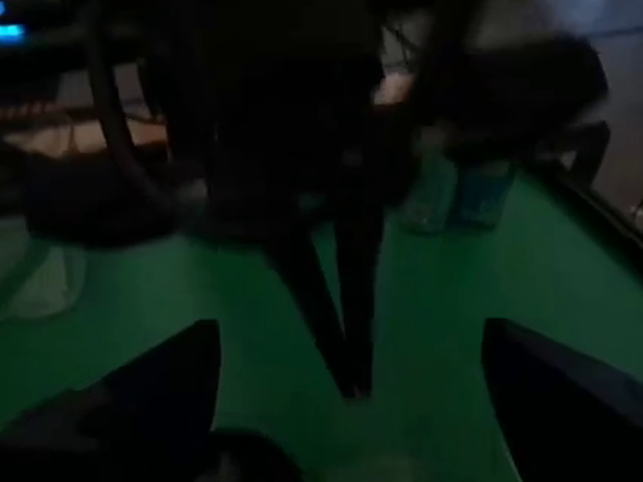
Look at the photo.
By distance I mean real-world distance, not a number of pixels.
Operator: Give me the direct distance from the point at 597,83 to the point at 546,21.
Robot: Looks like 389.2 cm.
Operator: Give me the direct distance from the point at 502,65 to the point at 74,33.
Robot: Looks like 84.4 cm.
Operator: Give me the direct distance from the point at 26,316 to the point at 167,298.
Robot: Looks like 12.3 cm.
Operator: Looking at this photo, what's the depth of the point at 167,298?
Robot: Estimated at 42.4 cm.
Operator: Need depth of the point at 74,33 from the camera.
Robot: The camera is 79.1 cm from the point at 74,33.
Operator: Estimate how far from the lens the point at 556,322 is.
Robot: Close to 40.6 cm.
